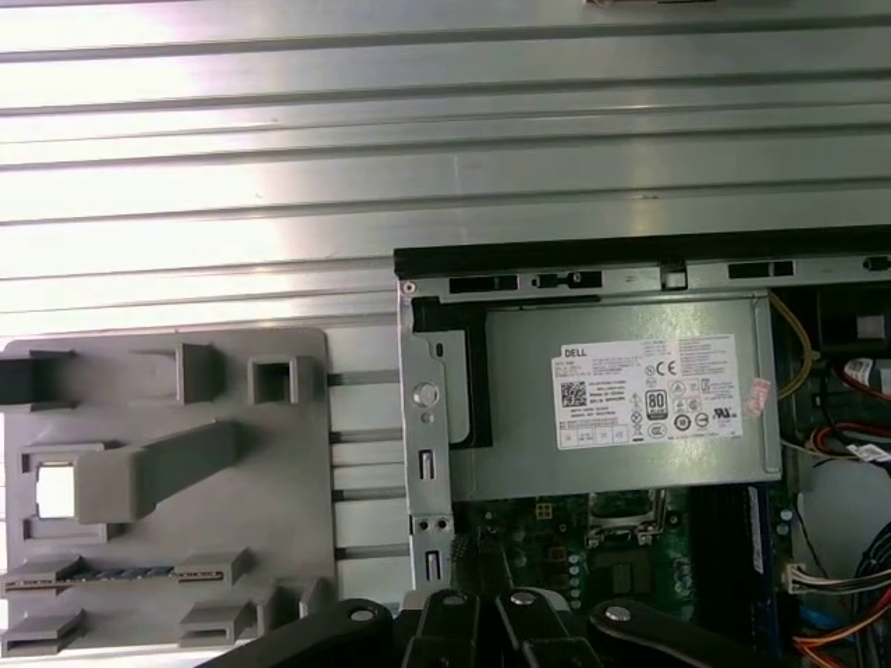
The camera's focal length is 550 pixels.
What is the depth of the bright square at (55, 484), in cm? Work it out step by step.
Real size ≈ 3.6 cm
Opposite edges: (55, 462), (55, 518)
Apparent size = 518 - 462 = 56 px
Depth = focal length × real size / apparent size = 550 × 3.6 / 56 = 35.4 cm
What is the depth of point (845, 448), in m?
0.341
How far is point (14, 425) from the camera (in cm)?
37.1
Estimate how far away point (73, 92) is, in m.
0.387
